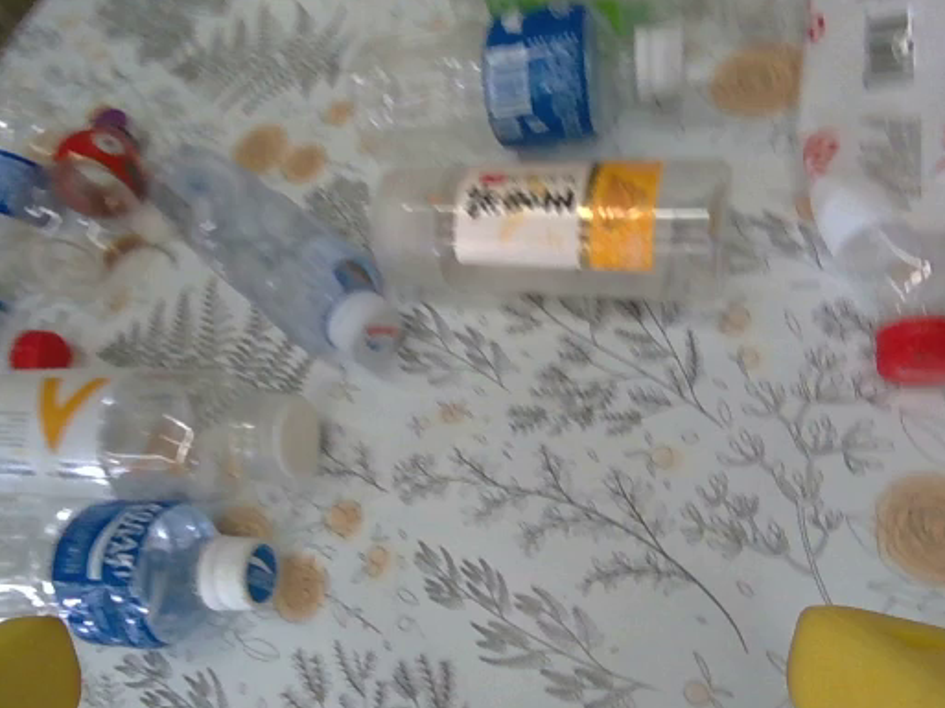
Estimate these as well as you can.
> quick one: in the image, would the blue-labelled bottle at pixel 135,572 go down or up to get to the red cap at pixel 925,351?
Up.
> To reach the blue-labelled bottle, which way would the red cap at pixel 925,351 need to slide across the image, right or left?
Left.
